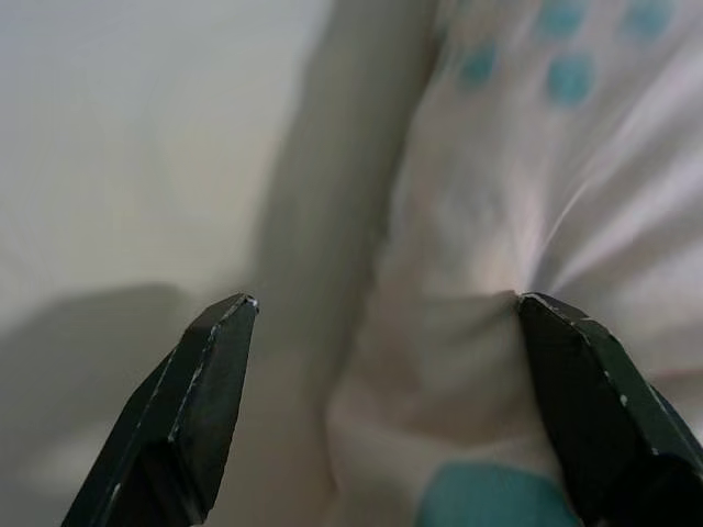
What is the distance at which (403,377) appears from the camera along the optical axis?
0.351 ft

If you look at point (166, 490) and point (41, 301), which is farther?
point (41, 301)

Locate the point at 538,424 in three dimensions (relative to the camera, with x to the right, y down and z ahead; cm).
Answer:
(3.8, 3.4, 9.2)

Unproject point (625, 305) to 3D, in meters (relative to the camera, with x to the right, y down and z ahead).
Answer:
(0.065, 0.011, 0.107)

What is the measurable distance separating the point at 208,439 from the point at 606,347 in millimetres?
72

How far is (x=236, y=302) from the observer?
4.06 inches

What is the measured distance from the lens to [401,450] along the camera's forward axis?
3.82 inches

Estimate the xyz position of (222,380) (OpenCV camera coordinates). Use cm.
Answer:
(-2.6, 2.3, 8.7)

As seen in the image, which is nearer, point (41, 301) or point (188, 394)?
point (188, 394)

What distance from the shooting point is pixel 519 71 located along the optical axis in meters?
0.110

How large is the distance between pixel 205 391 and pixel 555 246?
0.285ft

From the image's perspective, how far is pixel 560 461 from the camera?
0.085 metres

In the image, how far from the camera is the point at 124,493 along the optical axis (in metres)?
0.062

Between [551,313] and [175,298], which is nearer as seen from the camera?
[551,313]

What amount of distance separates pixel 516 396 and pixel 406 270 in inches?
1.52

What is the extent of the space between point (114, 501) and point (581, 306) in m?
0.104

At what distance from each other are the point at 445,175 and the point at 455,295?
0.031 m

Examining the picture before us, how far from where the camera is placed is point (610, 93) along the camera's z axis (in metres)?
0.109

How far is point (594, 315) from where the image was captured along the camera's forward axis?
0.109 metres

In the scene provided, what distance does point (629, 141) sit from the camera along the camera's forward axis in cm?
10.9

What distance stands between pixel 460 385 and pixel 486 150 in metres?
0.056
